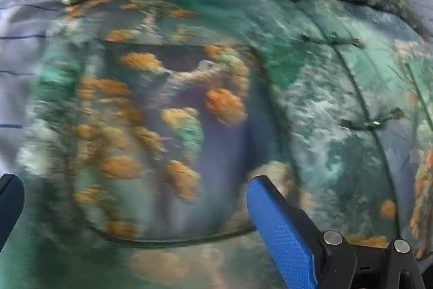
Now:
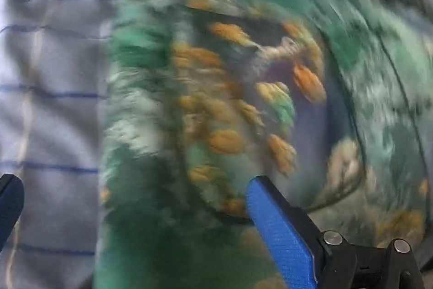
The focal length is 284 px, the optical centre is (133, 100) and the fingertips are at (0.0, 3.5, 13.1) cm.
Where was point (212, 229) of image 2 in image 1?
[96, 249]
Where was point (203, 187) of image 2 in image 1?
[88, 209]
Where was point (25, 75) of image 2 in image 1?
out of view
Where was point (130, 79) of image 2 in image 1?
[38, 112]
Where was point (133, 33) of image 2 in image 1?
[51, 70]
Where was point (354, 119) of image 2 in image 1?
[287, 140]
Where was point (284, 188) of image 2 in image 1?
[182, 214]
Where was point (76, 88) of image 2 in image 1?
[6, 120]
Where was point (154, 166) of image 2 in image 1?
[41, 187]
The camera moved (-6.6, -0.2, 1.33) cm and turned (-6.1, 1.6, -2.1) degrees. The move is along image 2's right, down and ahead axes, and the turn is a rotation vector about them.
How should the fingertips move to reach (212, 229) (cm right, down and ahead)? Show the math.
Match in image 1: (96, 249)
Lens distortion: too large to triangulate
Depth ~ 12.8 cm
Right of the camera ~ 4.0 cm
Down from the camera ~ 6.5 cm
Offset = (right, down, depth) - fingertips = (4.0, 6.5, 12.8) - (0.0, 3.5, 13.1) = (4.0, 3.0, -0.3) cm
If I closed now, would that point be between the fingertips? no
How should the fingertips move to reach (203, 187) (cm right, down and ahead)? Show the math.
Match in image 1: (88, 209)
Lens distortion: small
Without the rotation = (88, 209) rotated by (6.1, -1.6, 2.1) degrees = (78, 174)
Disparity in x = 78 - 203 = -125 px
Pixels from centre = 78 - 133 = -55 px
Depth = (focal length * move right - pixels from centre * move ahead) / disparity = (284 * (-6.6) - (-55) * 1.33) / (-125) = (-1874.4 - (-73.15)) / (-125) = -1801.25 / (-125) = 14.4 cm
Right of the camera ~ 3.7 cm
Down from the camera ~ 4.7 cm
Offset = (right, down, depth) - fingertips = (3.7, 4.7, 14.4) - (0.0, 3.5, 13.1) = (3.7, 1.2, 1.3) cm
If I closed now, would that point be between the fingertips? maybe
